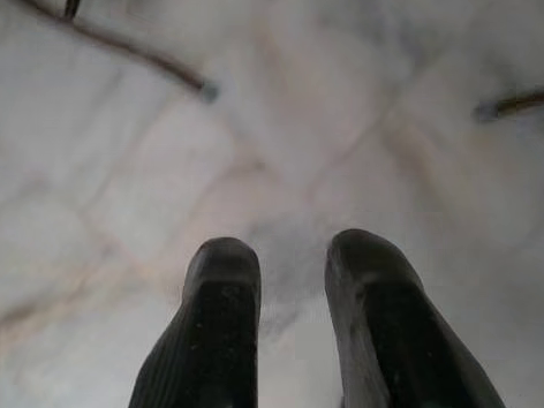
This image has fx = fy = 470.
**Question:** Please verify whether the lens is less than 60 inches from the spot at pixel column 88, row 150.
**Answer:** yes

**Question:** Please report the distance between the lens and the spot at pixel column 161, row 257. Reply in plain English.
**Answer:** The camera sees the spot at pixel column 161, row 257 at a depth of 69.8 centimeters.

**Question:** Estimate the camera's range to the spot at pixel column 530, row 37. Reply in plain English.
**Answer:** From where the picture was taken, the spot at pixel column 530, row 37 is about 83.6 centimeters away.

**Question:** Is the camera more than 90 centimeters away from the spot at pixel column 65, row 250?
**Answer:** no

